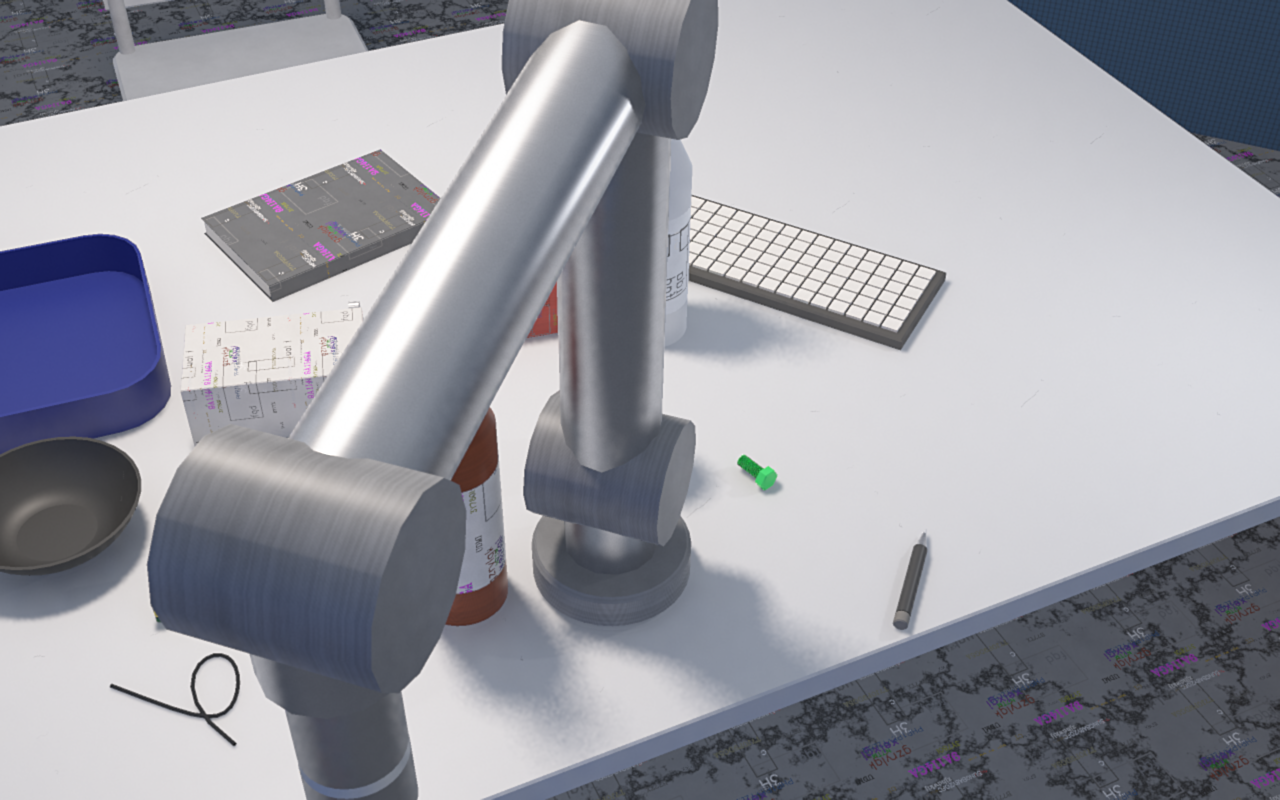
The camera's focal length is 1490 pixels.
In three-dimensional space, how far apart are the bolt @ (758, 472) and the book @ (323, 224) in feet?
1.9 ft
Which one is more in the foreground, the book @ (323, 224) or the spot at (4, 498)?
The spot at (4, 498)
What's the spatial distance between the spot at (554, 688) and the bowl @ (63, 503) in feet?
1.6 ft
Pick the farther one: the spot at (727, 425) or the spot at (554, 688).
The spot at (727, 425)
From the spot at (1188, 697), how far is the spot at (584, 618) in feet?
4.5 ft
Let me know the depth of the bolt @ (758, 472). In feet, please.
4.3 ft
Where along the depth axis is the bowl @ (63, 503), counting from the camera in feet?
4.3 ft
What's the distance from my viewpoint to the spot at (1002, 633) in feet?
7.6 ft
